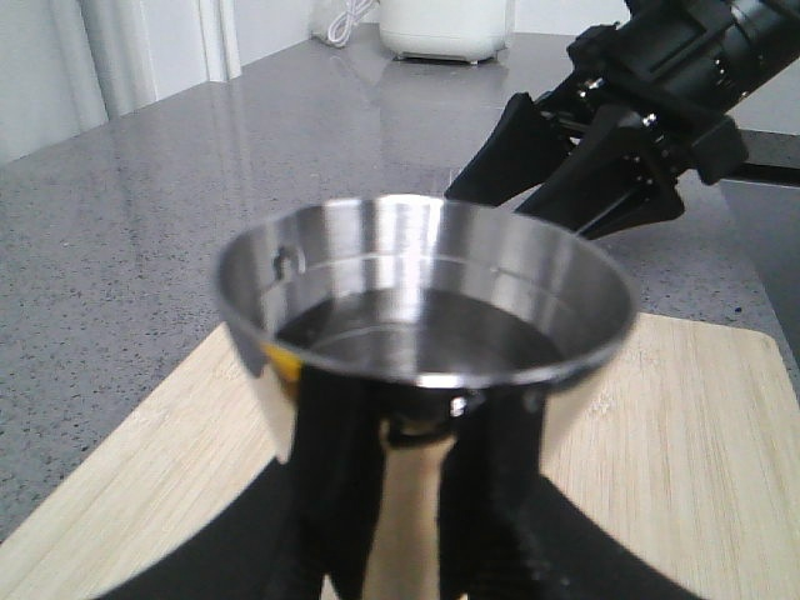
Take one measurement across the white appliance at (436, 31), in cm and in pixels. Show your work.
Physical size ≈ 20.6 cm
Endpoints: (380, 31), (511, 31)
Apparent size = 511 − 380 = 131 px
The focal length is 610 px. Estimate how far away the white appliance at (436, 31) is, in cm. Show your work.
Depth = focal length × physical size / apparent size = 610 × 20.6 / 131 = 95.9 cm
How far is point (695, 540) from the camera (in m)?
0.22
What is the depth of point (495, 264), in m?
0.12
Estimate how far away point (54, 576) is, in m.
0.20
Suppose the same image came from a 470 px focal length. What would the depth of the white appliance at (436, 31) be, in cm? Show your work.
Depth = focal length × physical size / apparent size = 470 × 20.6 / 131 = 73.9 cm
